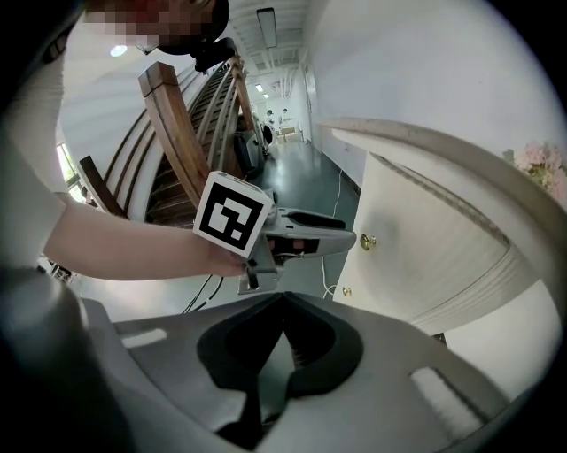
How far is the point at (310,118) to the point at (266,103)?
A: 7.5 feet
B: 14.2 feet
Answer: A: 7.5 feet
How far is the point at (334,265) to the point at (244,137)?
A: 4.1 feet
B: 6.4 feet
Answer: B: 6.4 feet
How far is the point at (284,232) to the point at (329,112)?
A: 31.9 feet
B: 15.1 feet
C: 3.4 feet
D: 7.1 feet
Answer: D: 7.1 feet
